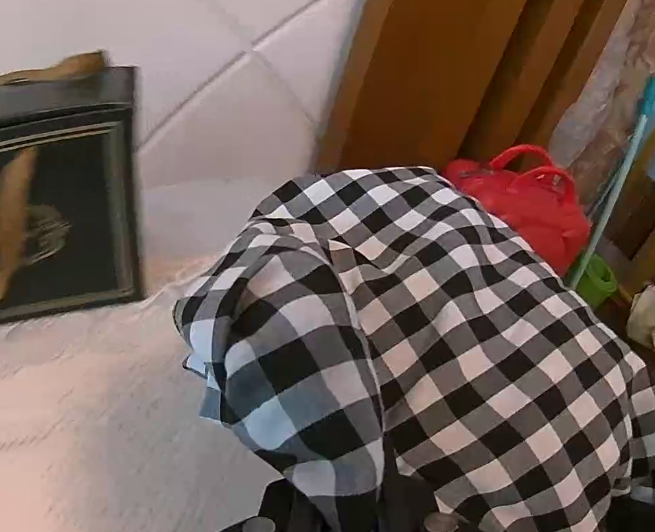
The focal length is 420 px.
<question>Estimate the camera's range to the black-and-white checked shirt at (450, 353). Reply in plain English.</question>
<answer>Measured from the camera, the black-and-white checked shirt at (450, 353) is 5.7 inches away.</answer>
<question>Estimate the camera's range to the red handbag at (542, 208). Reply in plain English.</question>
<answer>Measured from the camera, the red handbag at (542, 208) is 23.8 inches away.</answer>
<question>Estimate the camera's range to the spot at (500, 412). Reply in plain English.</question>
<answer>Measured from the camera, the spot at (500, 412) is 5.1 inches away.</answer>
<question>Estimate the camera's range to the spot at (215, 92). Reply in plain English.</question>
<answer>Measured from the camera, the spot at (215, 92) is 20.6 inches away.</answer>
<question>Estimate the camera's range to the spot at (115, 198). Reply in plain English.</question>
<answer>Measured from the camera, the spot at (115, 198) is 9.7 inches away.</answer>
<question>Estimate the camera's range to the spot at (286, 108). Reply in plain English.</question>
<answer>Measured from the camera, the spot at (286, 108) is 23.1 inches away.</answer>
